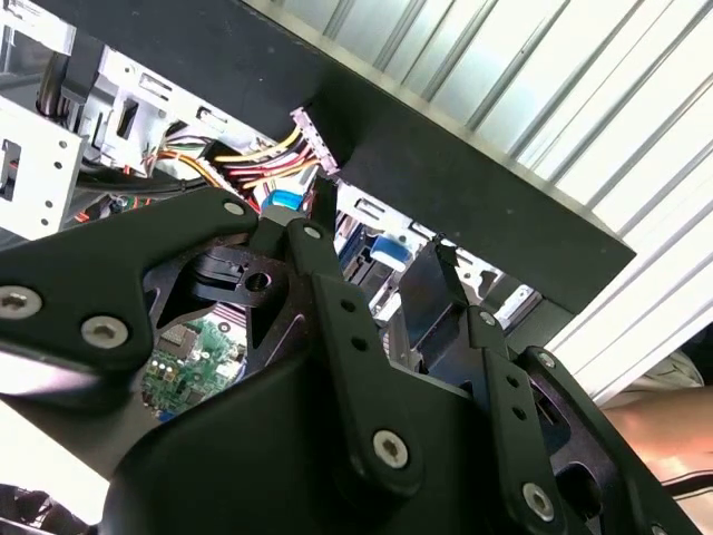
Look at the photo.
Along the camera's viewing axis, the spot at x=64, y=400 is 6.0 centimeters out.
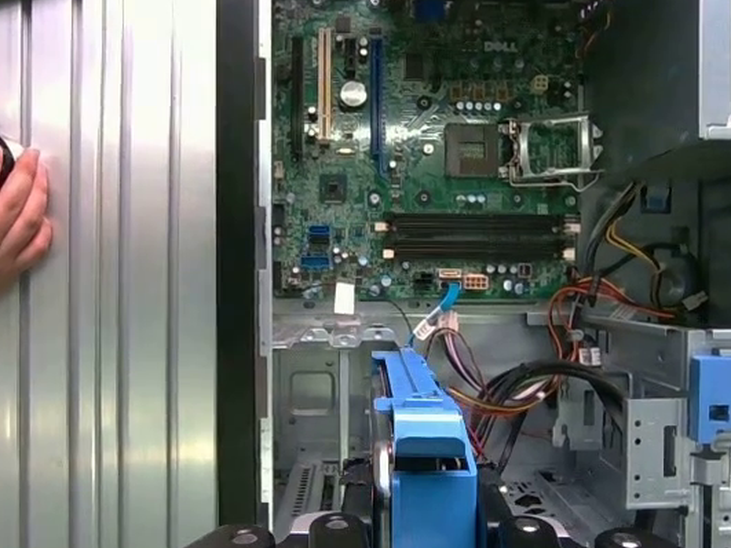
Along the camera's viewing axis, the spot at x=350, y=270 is 43.1 centimeters out.
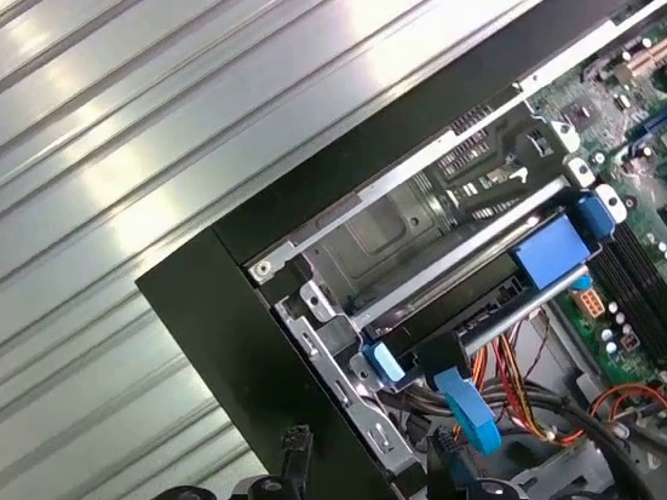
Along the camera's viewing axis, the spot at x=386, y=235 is 35.6 centimeters out.
